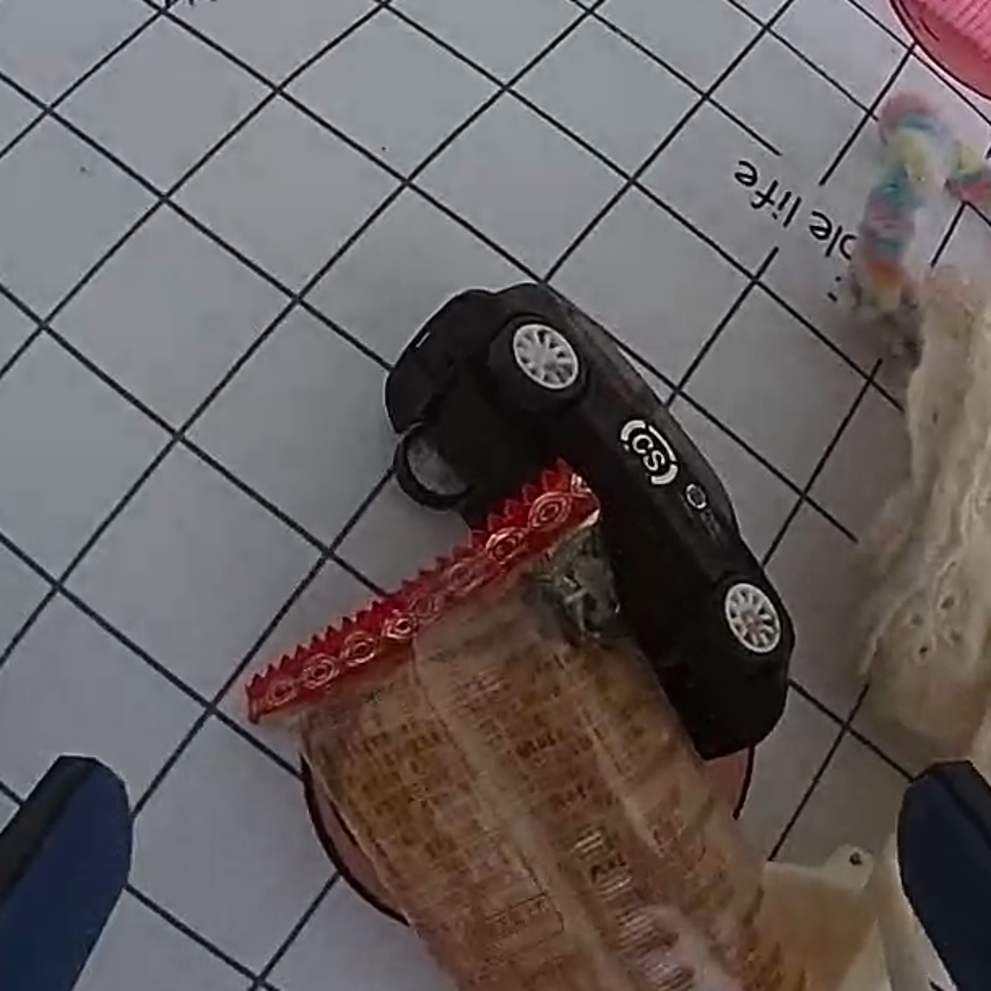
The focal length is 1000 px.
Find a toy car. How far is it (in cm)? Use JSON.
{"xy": [507, 385], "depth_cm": 12.7}
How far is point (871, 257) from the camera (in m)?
0.16
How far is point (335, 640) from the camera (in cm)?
13.3
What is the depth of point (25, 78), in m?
0.15
